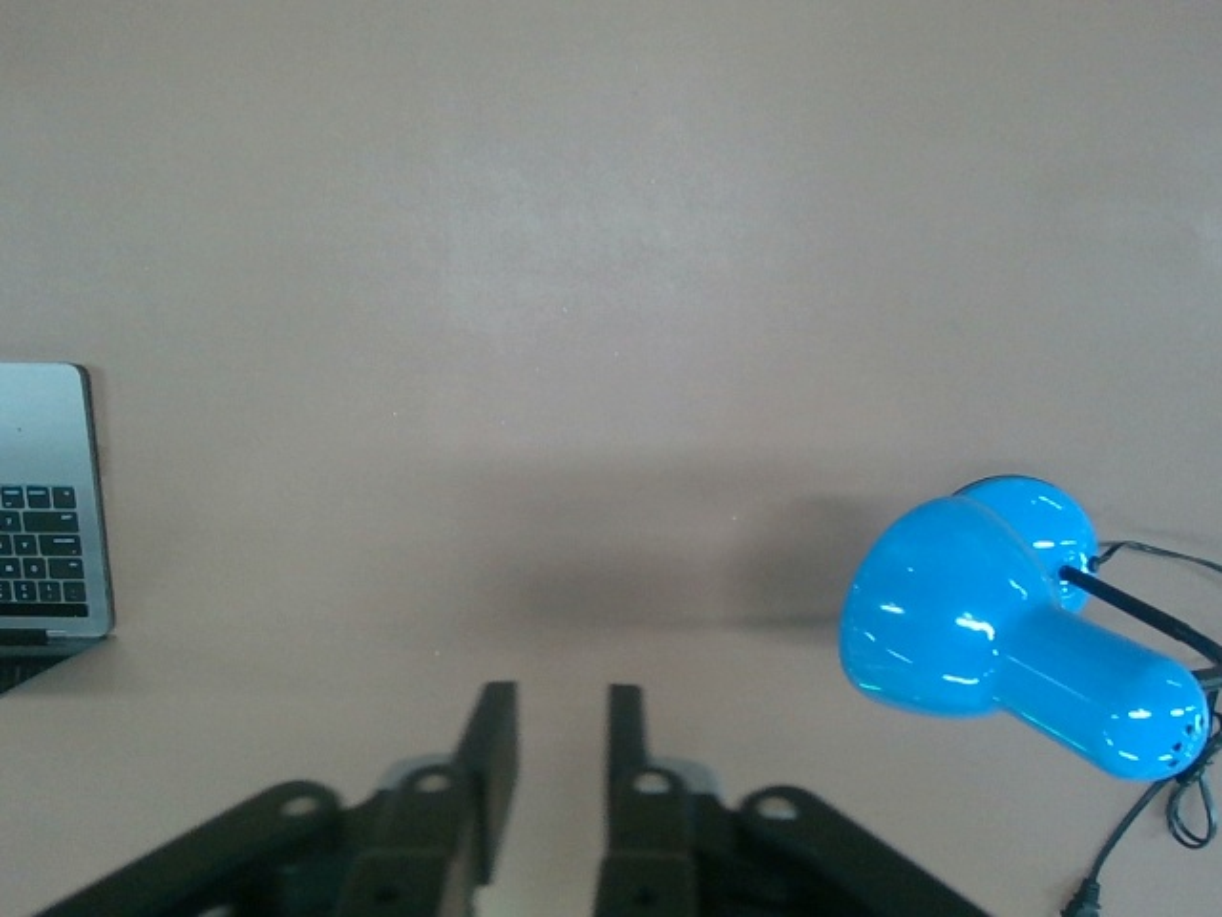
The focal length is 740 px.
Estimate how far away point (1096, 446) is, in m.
0.558
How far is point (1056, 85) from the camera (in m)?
0.514
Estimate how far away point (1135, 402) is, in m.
0.553
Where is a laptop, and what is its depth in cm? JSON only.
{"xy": [58, 616], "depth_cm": 56.2}
